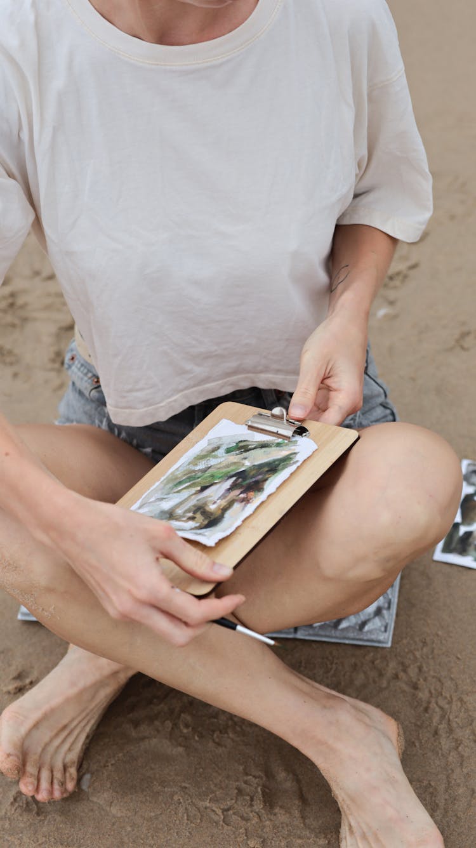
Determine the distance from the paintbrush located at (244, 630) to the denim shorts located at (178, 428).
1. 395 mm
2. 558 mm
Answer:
1
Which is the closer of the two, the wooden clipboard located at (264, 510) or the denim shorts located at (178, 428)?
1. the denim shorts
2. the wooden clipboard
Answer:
2
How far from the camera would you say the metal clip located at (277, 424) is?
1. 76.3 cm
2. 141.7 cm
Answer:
2
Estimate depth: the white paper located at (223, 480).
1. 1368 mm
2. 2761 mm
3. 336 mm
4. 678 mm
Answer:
1
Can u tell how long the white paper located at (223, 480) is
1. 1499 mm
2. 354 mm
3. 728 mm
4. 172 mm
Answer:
4
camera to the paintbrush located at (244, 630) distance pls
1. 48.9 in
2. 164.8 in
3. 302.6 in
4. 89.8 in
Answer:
1
